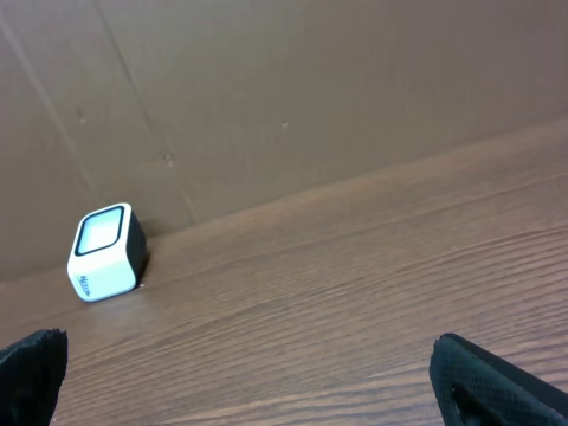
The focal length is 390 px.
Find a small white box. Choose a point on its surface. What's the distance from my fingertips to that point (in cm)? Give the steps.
Where the fingertips would meet: at (249, 352), depth ≈ 9.5 cm
Small white box: at (107, 253), depth ≈ 51.3 cm
Ahead = object depth - fingertip depth = 51.3 - 9.5 = 41.8 cm
Right of the fingertips ≈ -19.1 cm
Down from the fingertips ≈ 2.2 cm
Total distance = sqrt(ahead^2 + right^2 + down^2) = sqrt(41.8^2 + (-19.1)^2 + 2.2^2) = 46.0 cm
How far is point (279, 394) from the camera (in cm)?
30.2
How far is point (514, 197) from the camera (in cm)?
42.6
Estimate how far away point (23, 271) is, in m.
0.715
